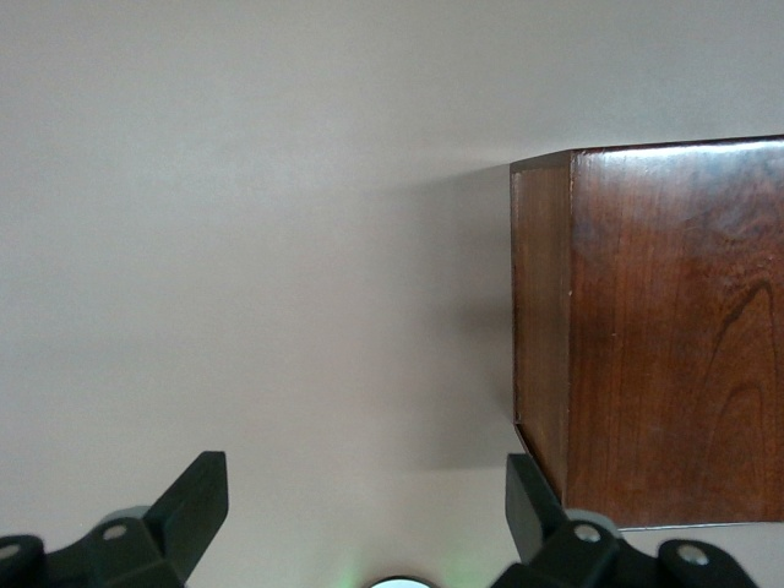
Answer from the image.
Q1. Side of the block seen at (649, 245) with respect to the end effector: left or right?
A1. Right.

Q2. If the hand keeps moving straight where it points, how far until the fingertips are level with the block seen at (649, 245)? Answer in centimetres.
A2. Approx. 22.4 centimetres.

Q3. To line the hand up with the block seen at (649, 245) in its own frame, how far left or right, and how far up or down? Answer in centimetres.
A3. Right 21.4 centimetres, then up 8.6 centimetres.

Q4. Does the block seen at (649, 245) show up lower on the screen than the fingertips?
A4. No.

